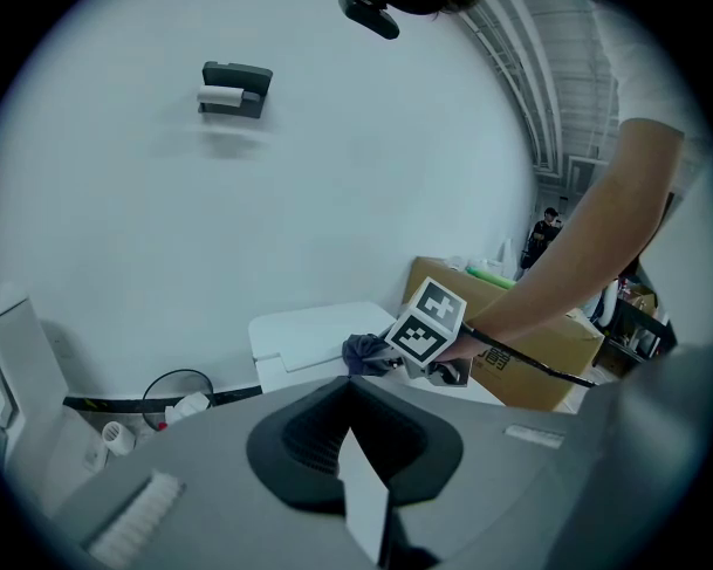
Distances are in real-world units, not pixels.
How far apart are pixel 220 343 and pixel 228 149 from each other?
58.1 centimetres

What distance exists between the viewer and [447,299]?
0.678 ft

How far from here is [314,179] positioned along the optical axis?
47.1 cm

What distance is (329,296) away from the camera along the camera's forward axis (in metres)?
0.66

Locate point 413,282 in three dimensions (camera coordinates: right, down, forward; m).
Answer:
(0.281, -0.012, 0.847)

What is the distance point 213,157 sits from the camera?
0.31 metres

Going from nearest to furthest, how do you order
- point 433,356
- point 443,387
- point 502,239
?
1. point 433,356
2. point 443,387
3. point 502,239

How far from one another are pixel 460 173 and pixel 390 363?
1043 millimetres

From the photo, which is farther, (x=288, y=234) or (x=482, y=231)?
(x=482, y=231)

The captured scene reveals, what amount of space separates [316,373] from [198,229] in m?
0.46

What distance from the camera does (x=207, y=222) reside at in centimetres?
36.2

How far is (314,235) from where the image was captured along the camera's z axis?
53.9 cm

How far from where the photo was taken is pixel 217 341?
474 mm

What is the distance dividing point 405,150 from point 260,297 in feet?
2.48

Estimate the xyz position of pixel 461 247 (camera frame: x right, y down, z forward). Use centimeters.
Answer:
(69.7, -25.0, 106.9)

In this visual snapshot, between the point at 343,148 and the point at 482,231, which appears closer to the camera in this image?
the point at 343,148

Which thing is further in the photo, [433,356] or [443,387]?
[443,387]

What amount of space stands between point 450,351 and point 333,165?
563mm

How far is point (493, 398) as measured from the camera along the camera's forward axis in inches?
10.86

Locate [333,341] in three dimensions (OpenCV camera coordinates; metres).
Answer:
(-0.051, 0.124, 0.375)

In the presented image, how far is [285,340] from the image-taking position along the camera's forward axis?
34.2 cm

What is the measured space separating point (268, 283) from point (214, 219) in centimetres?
24.2

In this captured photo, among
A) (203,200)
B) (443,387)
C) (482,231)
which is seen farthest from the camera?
(482,231)
